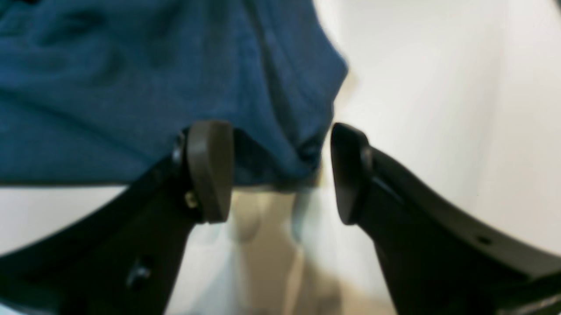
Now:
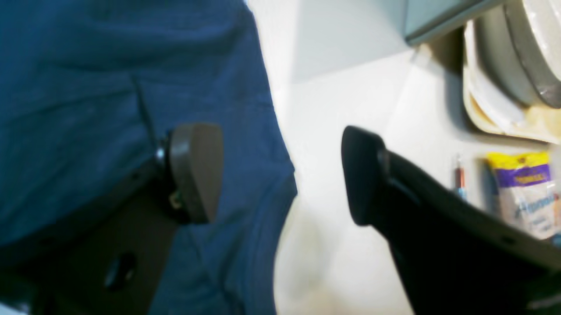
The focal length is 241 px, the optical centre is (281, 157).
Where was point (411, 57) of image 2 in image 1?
out of view
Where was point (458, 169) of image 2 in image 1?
out of view
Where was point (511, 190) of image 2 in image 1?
out of view
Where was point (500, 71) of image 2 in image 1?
out of view
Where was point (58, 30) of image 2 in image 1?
out of view
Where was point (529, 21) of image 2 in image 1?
out of view
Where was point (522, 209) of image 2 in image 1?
out of view
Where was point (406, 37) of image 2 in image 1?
out of view
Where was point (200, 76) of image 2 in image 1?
out of view
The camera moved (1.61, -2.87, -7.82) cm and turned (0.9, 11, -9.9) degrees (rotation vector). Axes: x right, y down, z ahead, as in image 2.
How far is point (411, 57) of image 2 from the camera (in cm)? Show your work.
In image 1: out of view, so can't triangulate
Estimated depth ≈ 27.1 cm
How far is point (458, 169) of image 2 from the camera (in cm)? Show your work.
In image 1: out of view, so can't triangulate
Estimated depth ≈ 28.9 cm
